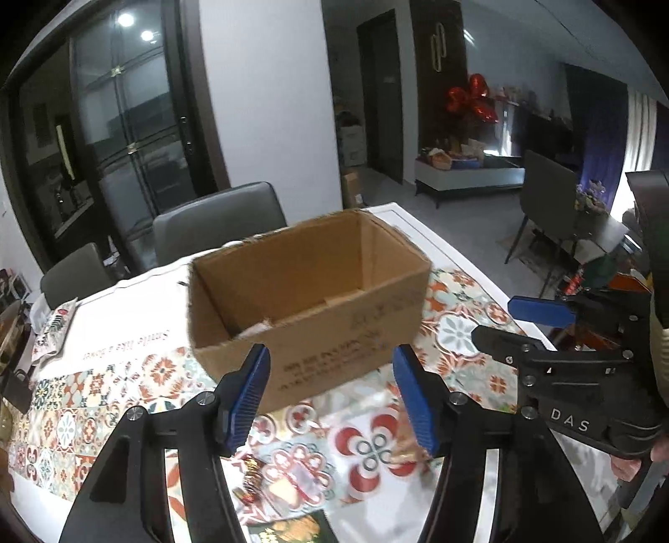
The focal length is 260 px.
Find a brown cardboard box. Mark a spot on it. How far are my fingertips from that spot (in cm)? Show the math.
Where the fingertips would meet: pixel (331, 351), depth ~ 13.1 cm
Brown cardboard box: pixel (338, 283), depth ~ 39.8 cm
Ahead = object depth - fingertip depth = 39.8 - 13.1 = 26.7 cm
Right of the fingertips ~ 1.0 cm
Down from the fingertips ~ -3.5 cm
Total distance = sqrt(ahead**2 + right**2 + down**2) = sqrt(26.7**2 + 1.0**2 + (-3.5)**2) = 26.9 cm
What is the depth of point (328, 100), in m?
1.090
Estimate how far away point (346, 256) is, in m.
0.374
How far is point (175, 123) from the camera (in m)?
0.971
